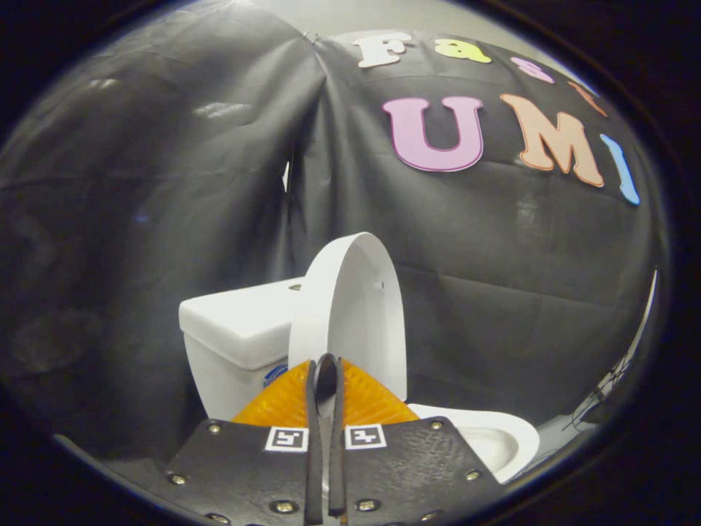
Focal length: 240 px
Estimate the camera's range to the point at 271,221. [m] A rough figure will do.
Roughly 0.64 m
please estimate depth for the point at 502,131
[m] A rough figure will do.
Roughly 0.52 m
Quick sanity check: the cistern at 240,322 more than 0.3 m out from the camera? Write 1 for yes and 0 for no.
0
Could you tell me how far apart the point at 152,401 and the cistern at 240,322 really are (m)? A rough figure will do.
Roughly 0.46 m
How far would I have to move to get from the black cloth wall at 146,218 to the point at 502,131 in a straight line (m)? A rough figure will do.
Roughly 0.98 m
So which is further, the black cloth wall at 146,218 or the point at 255,100?
The point at 255,100
